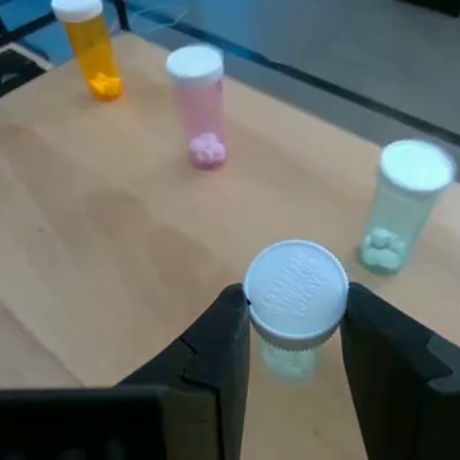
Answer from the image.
[request] Using a camera-centered coordinate system with x right, y up, z backward, where is the pink bottle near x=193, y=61, in m?
[reply] [-0.030, 0.078, -0.193]
